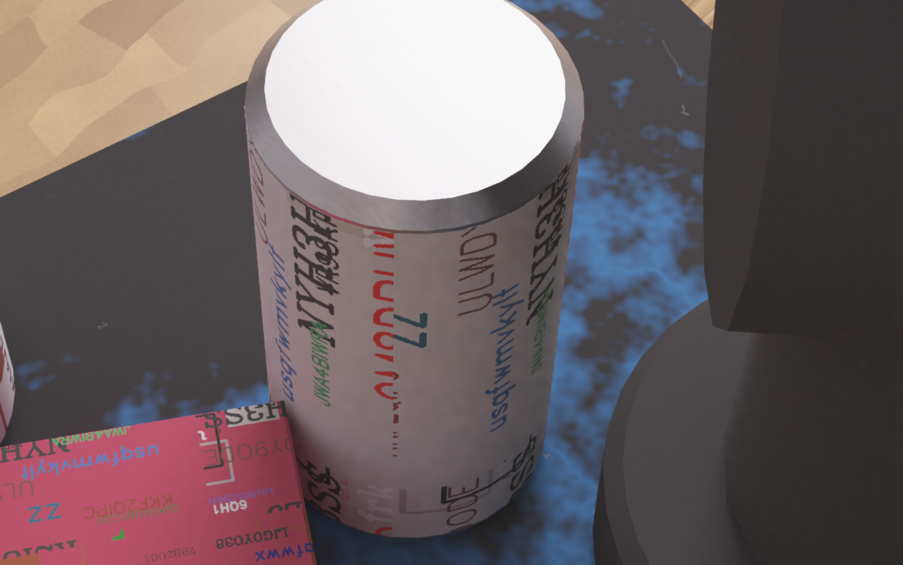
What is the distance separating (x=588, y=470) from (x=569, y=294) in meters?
0.05

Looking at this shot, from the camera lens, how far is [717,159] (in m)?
0.34

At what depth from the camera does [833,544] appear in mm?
388

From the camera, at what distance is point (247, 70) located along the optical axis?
0.54m

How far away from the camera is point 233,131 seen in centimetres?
52.7

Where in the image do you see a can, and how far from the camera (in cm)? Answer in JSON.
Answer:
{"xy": [413, 251], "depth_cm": 36.2}

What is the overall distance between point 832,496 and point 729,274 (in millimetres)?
80

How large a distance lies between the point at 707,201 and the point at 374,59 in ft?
0.23

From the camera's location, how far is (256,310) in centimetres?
49.1

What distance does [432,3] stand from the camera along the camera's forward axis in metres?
0.39

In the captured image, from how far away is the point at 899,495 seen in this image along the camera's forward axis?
0.37 metres

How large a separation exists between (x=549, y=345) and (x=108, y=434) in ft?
0.32

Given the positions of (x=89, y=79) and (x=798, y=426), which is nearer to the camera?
(x=798, y=426)

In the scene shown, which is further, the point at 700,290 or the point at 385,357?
the point at 700,290

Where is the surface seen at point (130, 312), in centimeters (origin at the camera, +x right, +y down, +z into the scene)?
(-8.1, 0.8, 49.0)

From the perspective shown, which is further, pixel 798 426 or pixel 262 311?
pixel 262 311

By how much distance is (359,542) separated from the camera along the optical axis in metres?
0.45

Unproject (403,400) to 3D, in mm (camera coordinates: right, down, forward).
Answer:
(-10, 24, 402)
